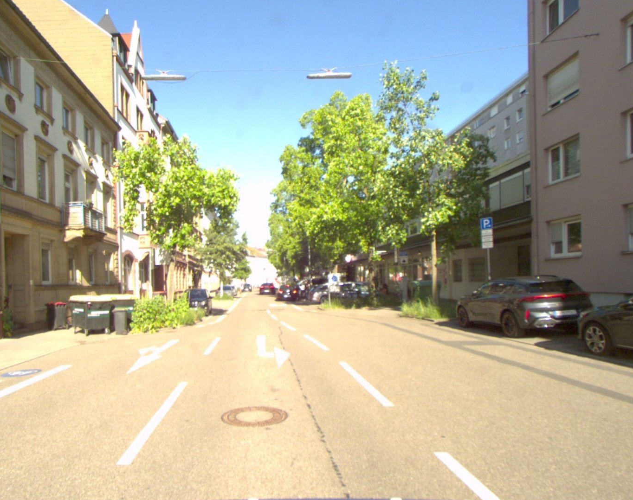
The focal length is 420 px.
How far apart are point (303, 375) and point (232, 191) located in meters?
10.1

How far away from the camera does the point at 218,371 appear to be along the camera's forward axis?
7.82 metres

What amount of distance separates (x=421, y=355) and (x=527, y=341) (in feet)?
12.3

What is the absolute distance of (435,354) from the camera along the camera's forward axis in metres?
9.93

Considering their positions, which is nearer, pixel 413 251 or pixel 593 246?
pixel 593 246

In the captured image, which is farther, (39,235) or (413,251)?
(413,251)

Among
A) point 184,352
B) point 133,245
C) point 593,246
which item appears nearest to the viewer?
point 184,352

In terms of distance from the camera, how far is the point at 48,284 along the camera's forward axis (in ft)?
50.4

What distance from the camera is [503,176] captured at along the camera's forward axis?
2463cm

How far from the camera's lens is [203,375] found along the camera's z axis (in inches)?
297

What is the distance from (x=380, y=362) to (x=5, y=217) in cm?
1218

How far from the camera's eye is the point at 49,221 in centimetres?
1543

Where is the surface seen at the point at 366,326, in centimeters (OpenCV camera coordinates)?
(170, 290, 1612)

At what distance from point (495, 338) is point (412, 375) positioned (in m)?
5.99

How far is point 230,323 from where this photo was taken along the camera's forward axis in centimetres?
1774

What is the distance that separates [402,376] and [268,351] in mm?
3656

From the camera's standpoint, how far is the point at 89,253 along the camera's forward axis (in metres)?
19.2

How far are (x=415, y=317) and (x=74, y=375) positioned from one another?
14.1 meters

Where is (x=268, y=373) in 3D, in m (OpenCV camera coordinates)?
(-0.93, 2.29, 7.59)

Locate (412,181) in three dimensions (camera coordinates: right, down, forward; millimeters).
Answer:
(3766, -2784, 18874)

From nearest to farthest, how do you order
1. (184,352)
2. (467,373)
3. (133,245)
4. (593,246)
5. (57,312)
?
(467,373) → (184,352) → (57,312) → (593,246) → (133,245)

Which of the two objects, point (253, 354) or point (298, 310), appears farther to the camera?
point (298, 310)

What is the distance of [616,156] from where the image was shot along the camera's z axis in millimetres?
14648
